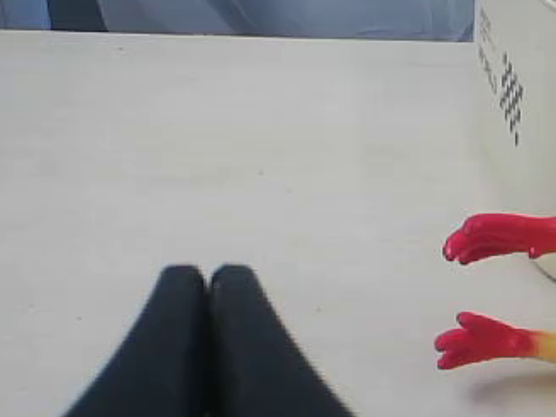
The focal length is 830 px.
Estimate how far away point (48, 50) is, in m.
0.690
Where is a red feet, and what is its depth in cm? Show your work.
Position in the image: (483, 338)
Endpoints: (436, 344), (523, 330)
Size in pixels = sqrt((523 - 436)**2 + (344 - 330)**2) = 88 px
True size ~ 3.8 cm
Depth = focal length * true size / size in pixels = 830 * 3.8 / 88 = 35.8 cm
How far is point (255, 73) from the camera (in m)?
0.636
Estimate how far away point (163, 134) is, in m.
0.559
